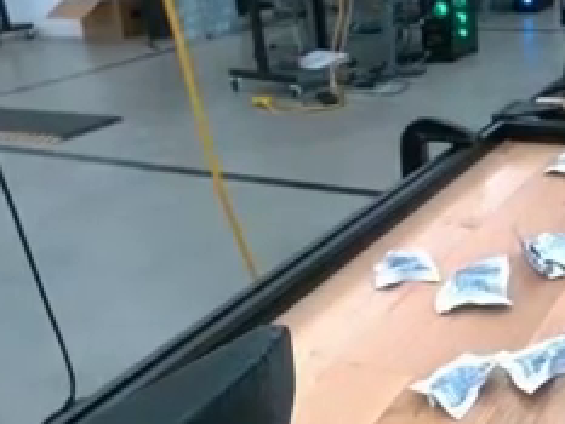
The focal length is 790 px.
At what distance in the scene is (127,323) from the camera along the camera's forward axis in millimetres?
2147

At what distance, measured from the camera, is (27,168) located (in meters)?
3.519

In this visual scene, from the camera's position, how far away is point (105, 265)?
8.193 feet

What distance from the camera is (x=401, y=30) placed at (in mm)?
4491

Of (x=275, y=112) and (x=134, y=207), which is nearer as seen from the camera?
(x=134, y=207)

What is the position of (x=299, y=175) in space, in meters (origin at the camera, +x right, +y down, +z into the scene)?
(0.074, -0.136, 3.008)

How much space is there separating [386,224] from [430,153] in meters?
0.211

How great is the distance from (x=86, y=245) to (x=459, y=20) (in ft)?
8.751

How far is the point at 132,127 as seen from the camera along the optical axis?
3.923 metres

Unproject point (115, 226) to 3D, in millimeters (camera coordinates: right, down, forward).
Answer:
(-527, 48, 2781)

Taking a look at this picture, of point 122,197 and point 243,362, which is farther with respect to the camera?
point 122,197

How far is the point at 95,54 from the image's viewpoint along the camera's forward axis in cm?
537.9

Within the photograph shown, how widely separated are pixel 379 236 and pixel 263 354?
50.9 cm

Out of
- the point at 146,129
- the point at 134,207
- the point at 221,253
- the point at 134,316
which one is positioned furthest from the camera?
the point at 146,129

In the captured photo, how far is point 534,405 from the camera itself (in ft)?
1.241

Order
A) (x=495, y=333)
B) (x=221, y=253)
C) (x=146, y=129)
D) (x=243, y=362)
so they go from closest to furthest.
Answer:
(x=243, y=362), (x=495, y=333), (x=221, y=253), (x=146, y=129)

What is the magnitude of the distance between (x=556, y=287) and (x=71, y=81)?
15.158 feet

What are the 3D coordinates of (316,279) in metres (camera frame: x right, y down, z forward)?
(0.024, 0.046, 0.539)

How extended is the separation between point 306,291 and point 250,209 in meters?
2.237

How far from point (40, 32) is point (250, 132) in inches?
105.35

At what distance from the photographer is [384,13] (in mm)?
4256

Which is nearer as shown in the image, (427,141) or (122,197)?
(427,141)

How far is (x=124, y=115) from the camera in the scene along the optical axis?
412.7 cm
